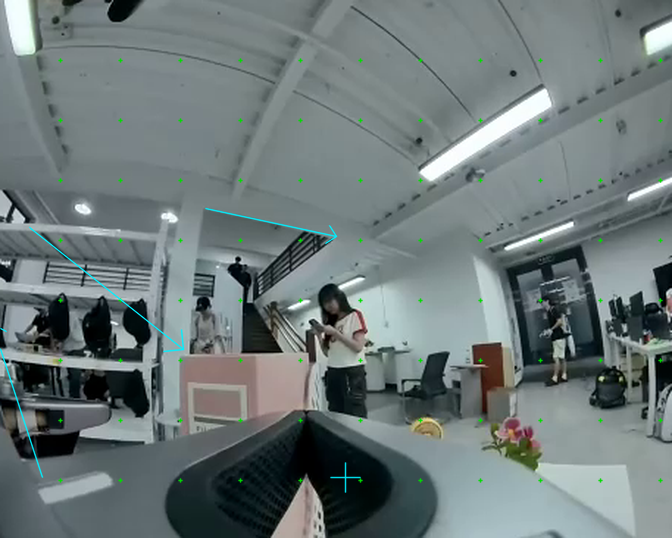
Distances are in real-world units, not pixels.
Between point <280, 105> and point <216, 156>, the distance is 0.92 m.
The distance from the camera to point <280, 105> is 1.36 m.
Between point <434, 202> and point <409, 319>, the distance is 2.06 m.
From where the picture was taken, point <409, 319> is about 3.76 m away.
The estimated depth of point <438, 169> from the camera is 1.75 m.
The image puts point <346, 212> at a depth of 3.01 m.
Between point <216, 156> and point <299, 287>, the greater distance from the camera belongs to point <299, 287>.
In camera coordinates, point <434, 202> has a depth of 2.54 m.
